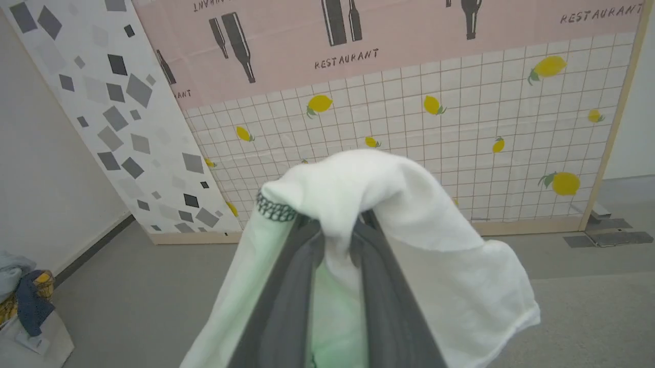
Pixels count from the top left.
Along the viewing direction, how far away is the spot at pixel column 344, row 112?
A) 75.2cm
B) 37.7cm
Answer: A
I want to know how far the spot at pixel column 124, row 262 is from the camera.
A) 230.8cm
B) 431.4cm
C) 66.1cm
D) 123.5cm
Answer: D
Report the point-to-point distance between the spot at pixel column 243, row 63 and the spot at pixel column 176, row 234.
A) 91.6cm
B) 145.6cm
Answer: A
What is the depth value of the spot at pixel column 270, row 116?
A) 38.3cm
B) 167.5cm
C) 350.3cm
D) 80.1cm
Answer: D
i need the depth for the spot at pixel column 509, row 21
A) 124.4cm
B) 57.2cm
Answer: B
